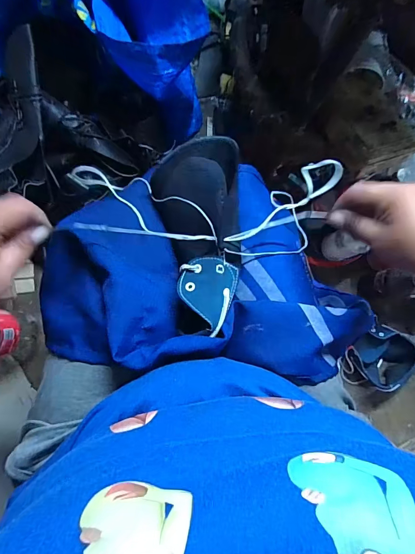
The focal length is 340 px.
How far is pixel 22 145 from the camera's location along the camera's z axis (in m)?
0.569

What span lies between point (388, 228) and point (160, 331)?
9.14 inches

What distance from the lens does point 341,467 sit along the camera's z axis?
16.3 cm

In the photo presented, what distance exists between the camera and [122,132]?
2.090 ft

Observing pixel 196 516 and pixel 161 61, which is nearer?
pixel 196 516

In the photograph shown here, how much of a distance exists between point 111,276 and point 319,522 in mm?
238

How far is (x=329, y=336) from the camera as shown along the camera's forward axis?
33.4 cm

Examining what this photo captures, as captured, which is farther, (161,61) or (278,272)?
(161,61)

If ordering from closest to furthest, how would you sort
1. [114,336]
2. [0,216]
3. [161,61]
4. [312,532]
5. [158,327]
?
1. [312,532]
2. [0,216]
3. [114,336]
4. [158,327]
5. [161,61]

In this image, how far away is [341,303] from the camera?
0.420m

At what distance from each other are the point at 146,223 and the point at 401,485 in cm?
29.1

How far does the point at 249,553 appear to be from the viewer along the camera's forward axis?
5.29 inches

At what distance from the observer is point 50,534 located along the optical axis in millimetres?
150

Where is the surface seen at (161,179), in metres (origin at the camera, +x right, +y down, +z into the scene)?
(-0.049, -0.104, 0.356)

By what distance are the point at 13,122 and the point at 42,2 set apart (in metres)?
0.198

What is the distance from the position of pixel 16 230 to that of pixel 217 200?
0.176m

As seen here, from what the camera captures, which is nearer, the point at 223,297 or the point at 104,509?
the point at 104,509

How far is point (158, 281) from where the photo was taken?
13.27 inches

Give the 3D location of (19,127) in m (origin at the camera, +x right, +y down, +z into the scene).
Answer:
(-0.322, -0.257, 0.575)

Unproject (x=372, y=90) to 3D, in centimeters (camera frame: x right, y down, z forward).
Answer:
(25.9, -29.3, 52.6)

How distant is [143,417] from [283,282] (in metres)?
0.195

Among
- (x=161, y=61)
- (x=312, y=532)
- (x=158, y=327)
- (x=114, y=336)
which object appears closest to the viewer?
(x=312, y=532)

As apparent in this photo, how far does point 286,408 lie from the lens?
0.236 metres
